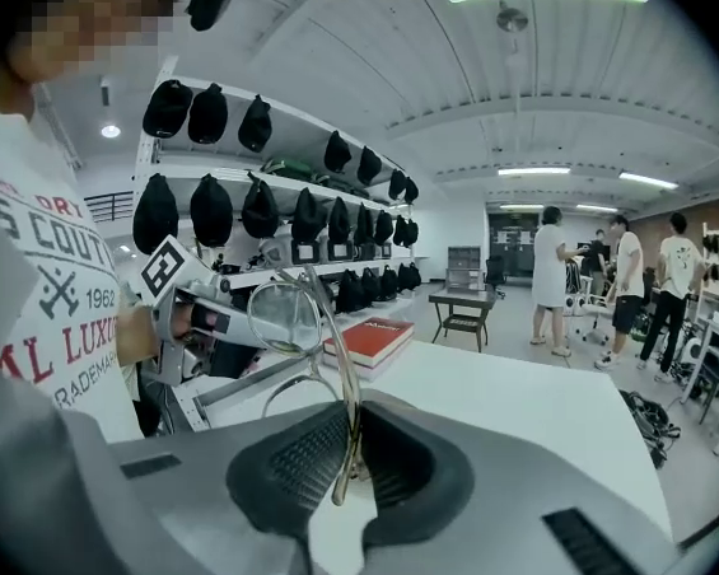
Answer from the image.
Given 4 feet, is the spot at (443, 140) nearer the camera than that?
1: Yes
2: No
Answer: 2
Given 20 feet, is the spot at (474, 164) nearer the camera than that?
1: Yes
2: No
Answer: 1
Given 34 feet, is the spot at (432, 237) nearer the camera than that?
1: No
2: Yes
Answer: 2
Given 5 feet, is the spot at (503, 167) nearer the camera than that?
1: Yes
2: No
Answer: 2
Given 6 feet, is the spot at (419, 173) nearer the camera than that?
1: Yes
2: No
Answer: 2
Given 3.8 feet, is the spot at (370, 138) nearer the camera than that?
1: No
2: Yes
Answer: 1
